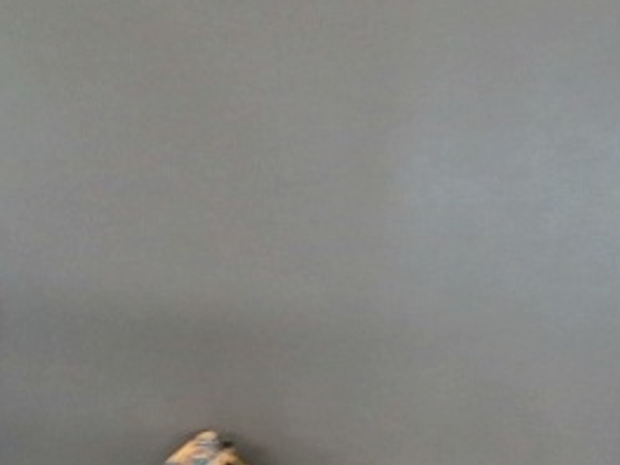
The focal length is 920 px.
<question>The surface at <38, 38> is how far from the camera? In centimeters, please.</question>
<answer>54.8</answer>
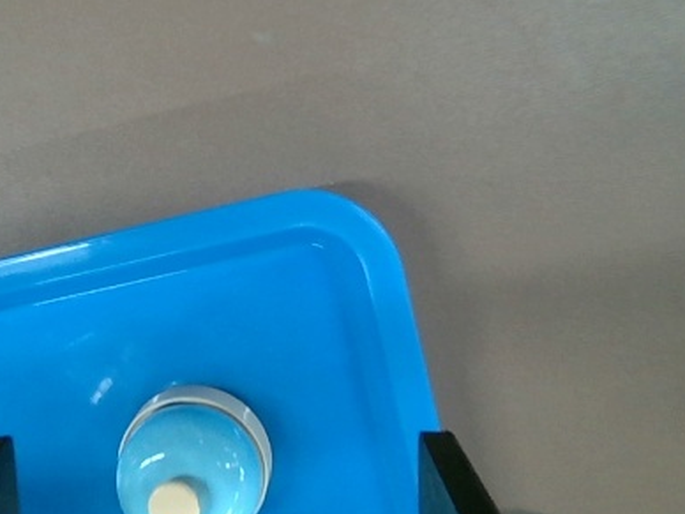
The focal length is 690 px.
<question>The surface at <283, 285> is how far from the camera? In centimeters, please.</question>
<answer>28.5</answer>
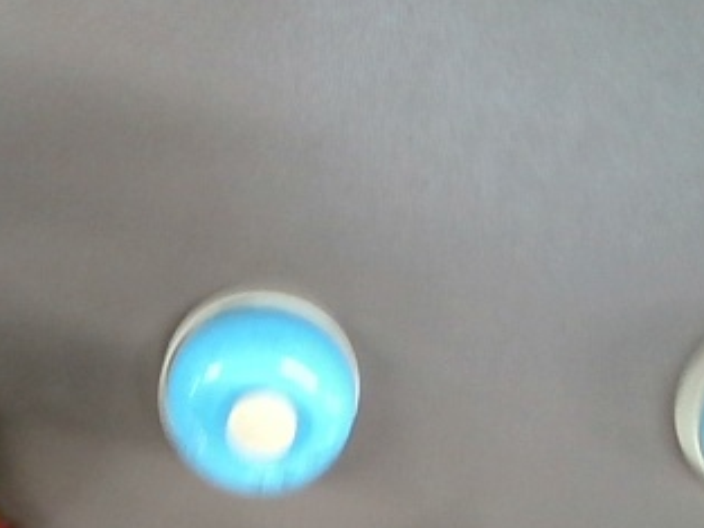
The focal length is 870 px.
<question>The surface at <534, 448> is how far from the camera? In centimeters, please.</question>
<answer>30.0</answer>
